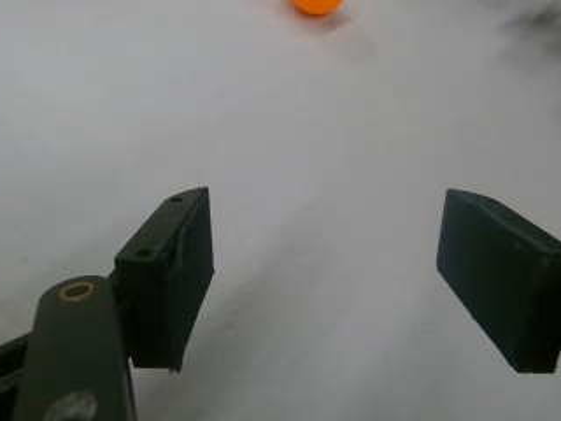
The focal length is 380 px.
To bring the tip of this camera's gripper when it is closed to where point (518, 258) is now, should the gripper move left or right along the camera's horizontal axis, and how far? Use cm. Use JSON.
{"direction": "right", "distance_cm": 3.6}

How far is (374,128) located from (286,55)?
6.8 cm

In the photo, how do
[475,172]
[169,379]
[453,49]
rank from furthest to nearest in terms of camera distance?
[453,49] > [475,172] > [169,379]

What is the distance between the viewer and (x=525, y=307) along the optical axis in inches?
2.88

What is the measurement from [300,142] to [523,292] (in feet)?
0.418

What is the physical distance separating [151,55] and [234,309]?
140 mm

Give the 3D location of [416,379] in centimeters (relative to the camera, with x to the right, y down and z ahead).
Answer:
(4.9, 6.1, 13.6)

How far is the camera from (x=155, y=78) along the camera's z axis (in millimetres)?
190

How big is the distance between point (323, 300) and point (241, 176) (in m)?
0.064

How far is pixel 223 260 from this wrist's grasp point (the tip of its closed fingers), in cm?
5.0

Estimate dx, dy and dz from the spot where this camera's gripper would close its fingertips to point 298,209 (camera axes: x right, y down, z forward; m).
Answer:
(-0.004, -0.007, 0.053)

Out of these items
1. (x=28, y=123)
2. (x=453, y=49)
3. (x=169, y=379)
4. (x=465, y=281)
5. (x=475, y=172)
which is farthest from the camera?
(x=453, y=49)

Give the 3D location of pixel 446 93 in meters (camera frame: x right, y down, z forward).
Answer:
(0.101, -0.071, 0.229)

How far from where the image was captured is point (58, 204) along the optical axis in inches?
5.73

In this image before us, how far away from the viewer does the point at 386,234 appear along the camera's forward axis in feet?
0.547

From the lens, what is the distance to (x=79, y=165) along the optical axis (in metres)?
0.156

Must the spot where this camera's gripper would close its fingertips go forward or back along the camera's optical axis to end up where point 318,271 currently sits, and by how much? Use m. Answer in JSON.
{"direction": "forward", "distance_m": 0.039}

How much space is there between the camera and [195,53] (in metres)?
0.205

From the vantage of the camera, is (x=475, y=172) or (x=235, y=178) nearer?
(x=235, y=178)

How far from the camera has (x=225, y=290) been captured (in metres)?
0.140

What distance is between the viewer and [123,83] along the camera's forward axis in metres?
0.184

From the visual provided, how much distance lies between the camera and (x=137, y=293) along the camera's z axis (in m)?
0.071

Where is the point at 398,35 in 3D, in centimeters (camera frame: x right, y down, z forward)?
(8.0, -11.8, 25.4)

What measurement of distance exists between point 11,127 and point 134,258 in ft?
0.434

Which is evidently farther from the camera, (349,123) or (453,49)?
(453,49)

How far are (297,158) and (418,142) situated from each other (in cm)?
7.0

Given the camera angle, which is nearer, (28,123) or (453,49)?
(28,123)
